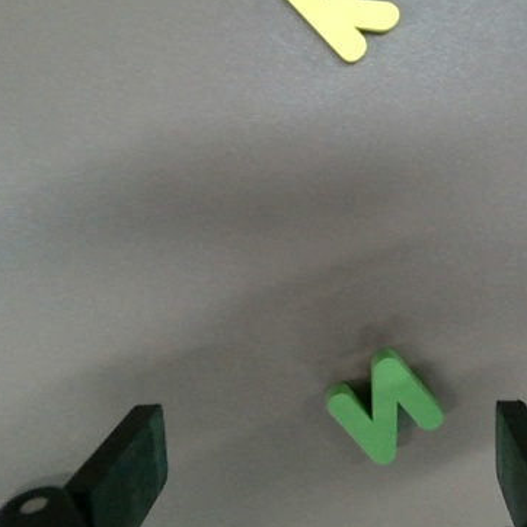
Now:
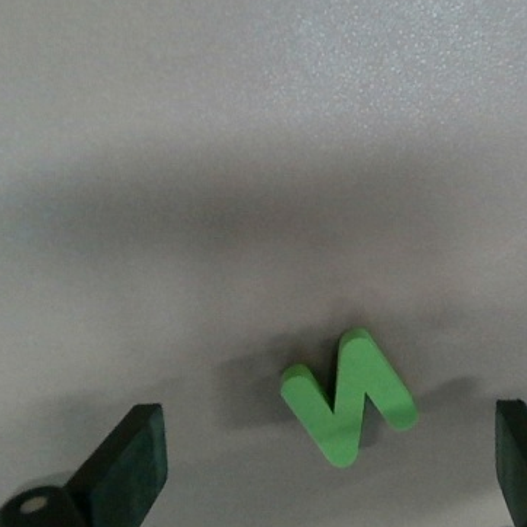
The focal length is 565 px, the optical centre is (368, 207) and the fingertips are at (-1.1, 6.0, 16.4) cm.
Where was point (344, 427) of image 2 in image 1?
[382, 430]
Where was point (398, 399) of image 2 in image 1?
[425, 405]
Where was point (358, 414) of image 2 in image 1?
[393, 419]
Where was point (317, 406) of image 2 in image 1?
[356, 415]
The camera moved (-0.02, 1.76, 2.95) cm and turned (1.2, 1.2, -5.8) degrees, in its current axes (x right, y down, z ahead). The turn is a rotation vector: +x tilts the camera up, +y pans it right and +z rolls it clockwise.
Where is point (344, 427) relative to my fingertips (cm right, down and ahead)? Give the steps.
Match in image 1: (382, 430)
Lens distortion: small, but the shift is too small to rely on once the turn is undone
Depth ≈ 15.8 cm
Right of the camera = (x - centre x) × depth / focal length = (344 - 368) × 15.8 / 565 = -0.7 cm
Down from the camera = (y - centre y) × depth / focal length = (427 - 207) × 15.8 / 565 = 6.2 cm
From the fingertips = (right, down, depth) - fingertips = (-0.7, 6.2, 15.8) - (-1.1, 6.0, 16.4) = (0.4, 0.2, -0.6) cm
Between the fingers? yes
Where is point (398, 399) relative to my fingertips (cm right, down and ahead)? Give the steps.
Match in image 1: (425, 405)
Lens distortion: small
Corrected for the turn = (425, 405) rotated by (-1.2, -1.2, 5.8) degrees = (392, 422)
Shift in y = 422 - 399 = 23 px
Pixels from centre = 422 - 207 = 215 px
Depth = (focal length × move down - pixels from centre × move ahead) / shift = (565 × 1.76 - 215 × 2.95) / 23 = (994.4 - 634.25) / 23 = 360.15 / 23 = 15.7 cm
Right of the camera = (x - centre x) × depth / focal length = (398 - 368) × 15.7 / 565 = 0.8 cm
Down from the camera = (y - centre y) × depth / focal length = (399 - 207) × 15.7 / 565 = 5.3 cm
From the fingertips = (right, down, depth) - fingertips = (0.8, 5.3, 15.7) - (-1.1, 6.0, 16.4) = (1.9, -0.7, -0.7) cm
Between the fingers? yes
